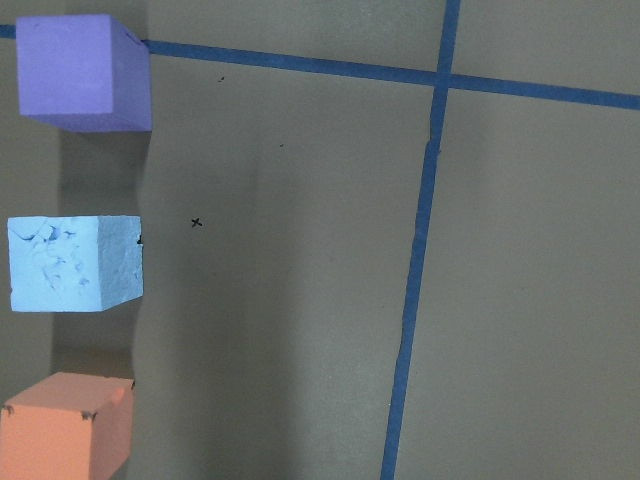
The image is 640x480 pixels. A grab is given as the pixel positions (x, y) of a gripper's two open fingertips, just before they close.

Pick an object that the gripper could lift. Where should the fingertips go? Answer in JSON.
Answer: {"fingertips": [[76, 195], [84, 322]]}

